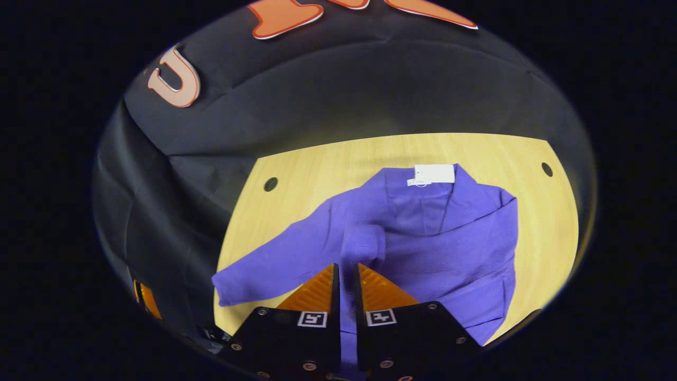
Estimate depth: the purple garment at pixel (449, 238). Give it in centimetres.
24.7

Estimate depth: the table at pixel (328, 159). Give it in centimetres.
47.4

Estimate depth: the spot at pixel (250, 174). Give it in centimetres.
57.2

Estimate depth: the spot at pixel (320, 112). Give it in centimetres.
35.6

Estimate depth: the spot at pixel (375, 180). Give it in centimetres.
36.0

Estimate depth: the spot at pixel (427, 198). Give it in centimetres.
30.9

